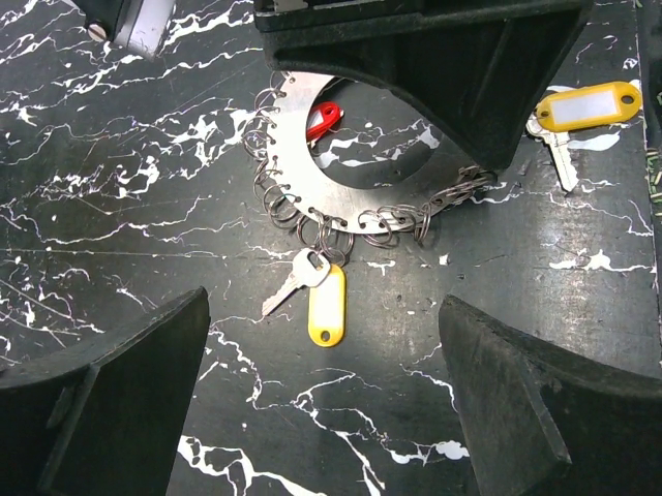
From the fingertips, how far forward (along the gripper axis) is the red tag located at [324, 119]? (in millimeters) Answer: ~154 millimeters.
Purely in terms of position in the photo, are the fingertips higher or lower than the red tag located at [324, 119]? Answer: Lower.
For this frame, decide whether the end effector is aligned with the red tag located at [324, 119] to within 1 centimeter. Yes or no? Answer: No.
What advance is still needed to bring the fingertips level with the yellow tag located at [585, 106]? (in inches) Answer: ~4.5 inches.
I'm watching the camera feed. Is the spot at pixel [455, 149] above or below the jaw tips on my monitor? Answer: Above.
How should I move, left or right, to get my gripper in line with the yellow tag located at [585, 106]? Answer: Right.
